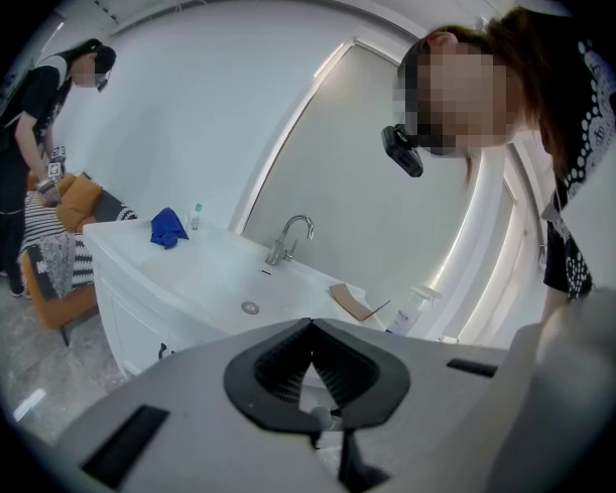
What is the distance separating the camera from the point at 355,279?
983 millimetres

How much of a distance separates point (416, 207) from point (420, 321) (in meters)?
0.972

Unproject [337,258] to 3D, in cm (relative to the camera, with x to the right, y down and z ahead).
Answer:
(18.3, 7.6, 93.9)

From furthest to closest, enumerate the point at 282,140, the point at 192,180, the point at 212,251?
the point at 282,140, the point at 192,180, the point at 212,251

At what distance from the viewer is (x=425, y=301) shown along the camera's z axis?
344mm

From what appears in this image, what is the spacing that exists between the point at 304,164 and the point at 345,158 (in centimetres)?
24.5

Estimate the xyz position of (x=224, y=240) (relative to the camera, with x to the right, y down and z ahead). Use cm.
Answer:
(-37.9, -2.7, 64.1)

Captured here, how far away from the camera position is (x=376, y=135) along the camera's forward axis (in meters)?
0.793

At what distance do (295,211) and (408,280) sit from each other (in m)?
0.989

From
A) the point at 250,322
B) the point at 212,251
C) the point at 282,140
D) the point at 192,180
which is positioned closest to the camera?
the point at 250,322

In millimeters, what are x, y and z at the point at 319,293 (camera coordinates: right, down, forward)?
(48, 209, 651)

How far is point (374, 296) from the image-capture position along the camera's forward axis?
1.033m

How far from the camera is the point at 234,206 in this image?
66.6 cm

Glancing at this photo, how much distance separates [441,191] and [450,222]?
280 mm

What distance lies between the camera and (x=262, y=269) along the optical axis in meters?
0.620

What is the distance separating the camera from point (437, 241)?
989 millimetres

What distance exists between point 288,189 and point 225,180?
344mm

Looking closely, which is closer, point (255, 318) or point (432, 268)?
point (255, 318)

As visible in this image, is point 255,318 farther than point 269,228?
No

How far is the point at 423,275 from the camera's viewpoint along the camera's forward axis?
1.048m

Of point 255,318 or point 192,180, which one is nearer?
point 255,318

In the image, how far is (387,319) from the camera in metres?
1.101

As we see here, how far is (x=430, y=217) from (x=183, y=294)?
1.412m
